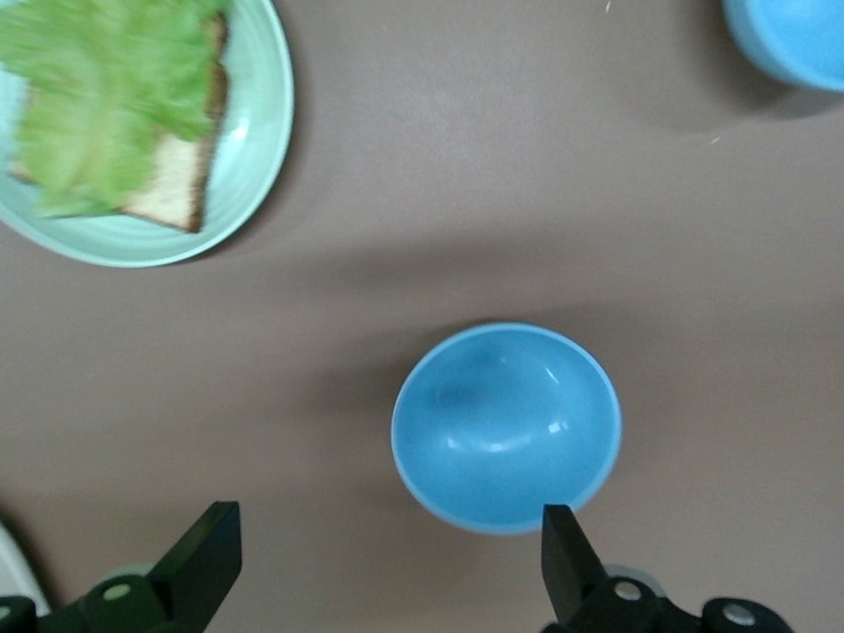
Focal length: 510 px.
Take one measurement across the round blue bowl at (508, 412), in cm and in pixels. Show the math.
Real span ~ 13.3 cm
Edges: (404, 479), (606, 375)
Span in the image = sqrt((606 - 404)**2 + (479 - 375)**2) = 227 px
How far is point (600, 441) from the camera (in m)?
0.31
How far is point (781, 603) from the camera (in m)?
0.39
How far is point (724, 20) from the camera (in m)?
0.29
